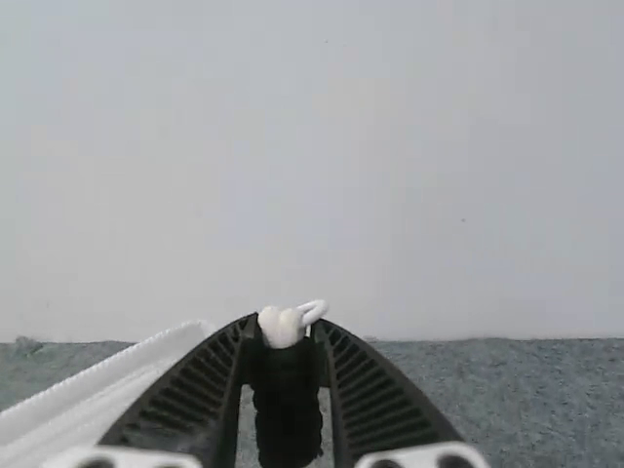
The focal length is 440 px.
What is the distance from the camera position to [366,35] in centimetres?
35.3

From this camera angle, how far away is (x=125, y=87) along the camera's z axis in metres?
0.42

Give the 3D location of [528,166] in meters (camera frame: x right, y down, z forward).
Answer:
(0.170, -0.056, 0.363)

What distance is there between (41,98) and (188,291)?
24.2 centimetres

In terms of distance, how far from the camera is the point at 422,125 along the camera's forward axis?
365 millimetres

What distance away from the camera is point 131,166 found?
446 millimetres

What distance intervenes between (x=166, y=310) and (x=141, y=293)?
0.03 meters

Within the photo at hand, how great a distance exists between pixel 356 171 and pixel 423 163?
58mm

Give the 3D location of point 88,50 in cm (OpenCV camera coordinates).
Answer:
(-22.2, -17.5, 41.8)

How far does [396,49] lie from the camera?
35.2 centimetres

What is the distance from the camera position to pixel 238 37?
0.38 meters

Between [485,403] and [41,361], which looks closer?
[485,403]

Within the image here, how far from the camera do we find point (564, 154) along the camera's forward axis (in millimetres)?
356

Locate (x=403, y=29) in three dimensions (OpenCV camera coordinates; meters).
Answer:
(0.064, -0.161, 0.346)

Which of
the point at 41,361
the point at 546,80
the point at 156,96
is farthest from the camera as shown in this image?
the point at 41,361

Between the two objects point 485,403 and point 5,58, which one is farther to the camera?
point 5,58

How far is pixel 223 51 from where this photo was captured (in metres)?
0.39

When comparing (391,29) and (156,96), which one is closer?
(391,29)

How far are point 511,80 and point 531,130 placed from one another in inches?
1.68

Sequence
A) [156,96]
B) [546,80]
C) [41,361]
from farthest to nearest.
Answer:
1. [41,361]
2. [156,96]
3. [546,80]

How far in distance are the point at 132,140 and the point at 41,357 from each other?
294 mm

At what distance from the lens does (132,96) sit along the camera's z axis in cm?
42.3

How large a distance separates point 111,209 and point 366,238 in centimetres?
27.0
